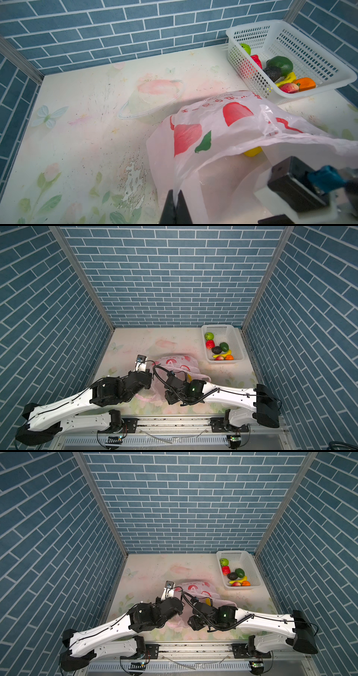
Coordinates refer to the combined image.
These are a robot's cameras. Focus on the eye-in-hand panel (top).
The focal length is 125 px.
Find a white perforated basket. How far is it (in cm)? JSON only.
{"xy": [251, 25], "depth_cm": 51.2}
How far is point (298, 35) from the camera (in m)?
0.457
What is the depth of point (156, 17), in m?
0.503
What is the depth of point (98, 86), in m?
0.498
